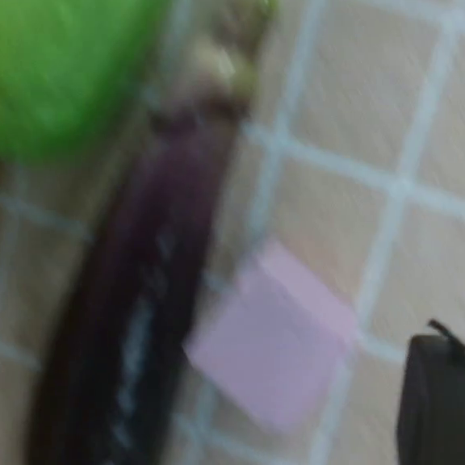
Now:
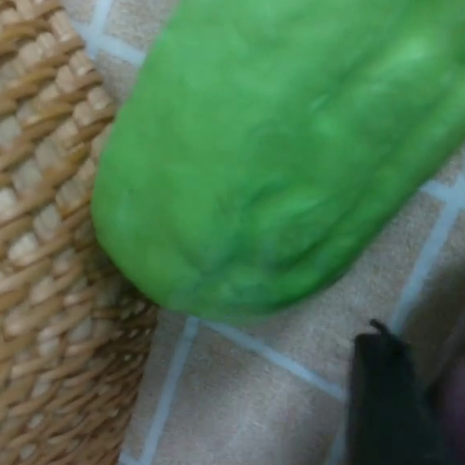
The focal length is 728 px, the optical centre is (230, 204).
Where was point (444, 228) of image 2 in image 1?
hidden
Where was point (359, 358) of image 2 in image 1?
on the gripper
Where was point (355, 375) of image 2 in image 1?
on the gripper
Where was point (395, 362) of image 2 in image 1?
on the gripper
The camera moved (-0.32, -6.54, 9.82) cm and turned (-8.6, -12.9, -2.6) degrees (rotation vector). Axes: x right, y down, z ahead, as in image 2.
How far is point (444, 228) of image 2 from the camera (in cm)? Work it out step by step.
Match in image 1: hidden, so can't triangulate
Estimated depth ≈ 13.1 cm
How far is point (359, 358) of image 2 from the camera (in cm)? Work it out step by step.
Match in image 1: it moves with the camera, so can't triangulate
Estimated depth ≈ 10.8 cm
